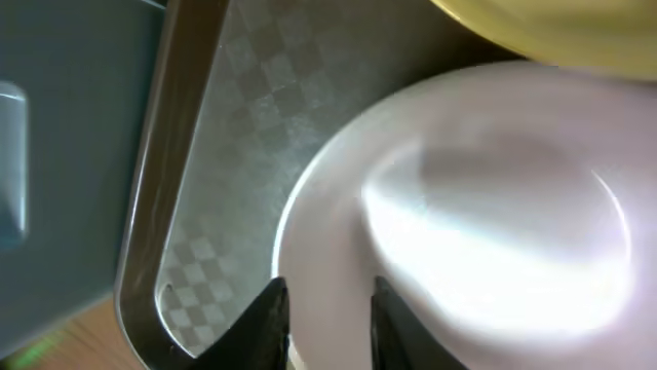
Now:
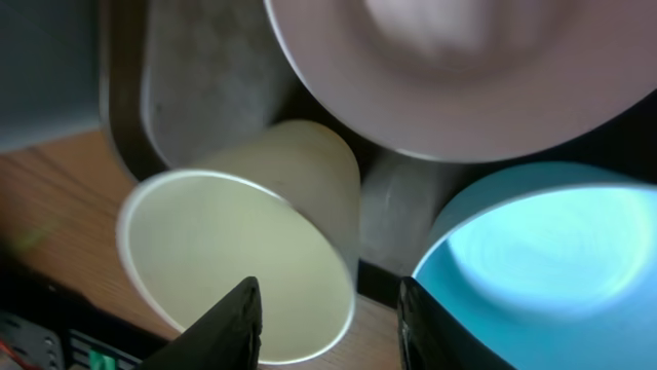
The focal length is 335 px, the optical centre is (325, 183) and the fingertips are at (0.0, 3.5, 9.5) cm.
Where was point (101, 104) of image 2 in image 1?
[116, 285]
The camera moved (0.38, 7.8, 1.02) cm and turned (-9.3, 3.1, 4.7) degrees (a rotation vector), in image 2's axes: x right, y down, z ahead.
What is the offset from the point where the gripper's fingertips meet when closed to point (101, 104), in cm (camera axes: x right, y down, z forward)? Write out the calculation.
In image 1: (116, 285)
Lens distortion: small
Corrected for the turn = (116, 285) rotated by (9.3, -3.1, -4.7) degrees = (106, 248)
Disparity in y = 248 - 104 = 144 px
Pixels from centre = 248 - 183 = 65 px
Depth = (focal length × move down - pixels from centre × move ahead) / disparity = (335 × 7.8 - 65 × 1.02) / 144 = (2613 - 66.3) / 144 = 2546.7 / 144 = 17.7 cm
Right of the camera ≈ -12.1 cm
Down from the camera ≈ -4.2 cm
Offset = (right, down, depth) - fingertips = (-12.1, -4.2, 17.7) - (0.0, 3.5, 9.5) = (-12.1, -7.7, 8.2) cm
Is that point where the fingertips would close? no
